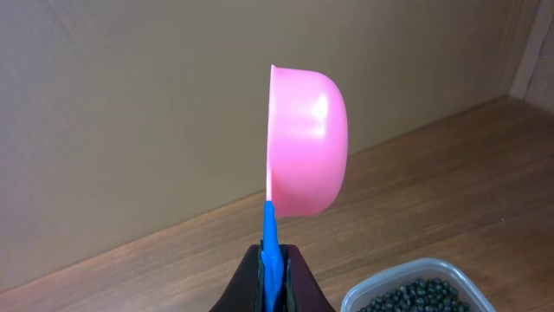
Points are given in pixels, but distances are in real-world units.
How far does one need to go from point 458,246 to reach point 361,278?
15.7cm

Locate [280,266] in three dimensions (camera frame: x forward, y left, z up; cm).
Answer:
(7.7, -0.2, -3.0)

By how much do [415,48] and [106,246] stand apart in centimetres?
75.2

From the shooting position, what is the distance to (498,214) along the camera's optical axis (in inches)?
17.64

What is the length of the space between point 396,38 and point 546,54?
0.318 m

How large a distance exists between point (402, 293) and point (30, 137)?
589 mm

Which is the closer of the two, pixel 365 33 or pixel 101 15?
pixel 101 15

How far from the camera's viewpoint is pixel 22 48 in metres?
0.368

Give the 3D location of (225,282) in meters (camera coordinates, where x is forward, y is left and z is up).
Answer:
(0.488, 0.085, -0.221)

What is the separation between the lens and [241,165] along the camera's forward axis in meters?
0.574

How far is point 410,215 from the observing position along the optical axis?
489 millimetres

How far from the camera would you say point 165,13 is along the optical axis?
38.6cm

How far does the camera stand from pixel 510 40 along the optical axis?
0.561m

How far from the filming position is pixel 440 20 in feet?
1.636

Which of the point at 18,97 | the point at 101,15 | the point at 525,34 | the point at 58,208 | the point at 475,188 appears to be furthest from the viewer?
the point at 525,34

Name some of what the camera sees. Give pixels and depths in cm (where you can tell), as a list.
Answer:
- clear tub [407,270]
- pink scoop [305,142]: 10.5 cm

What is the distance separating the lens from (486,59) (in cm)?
57.5

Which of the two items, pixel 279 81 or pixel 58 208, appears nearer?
pixel 279 81
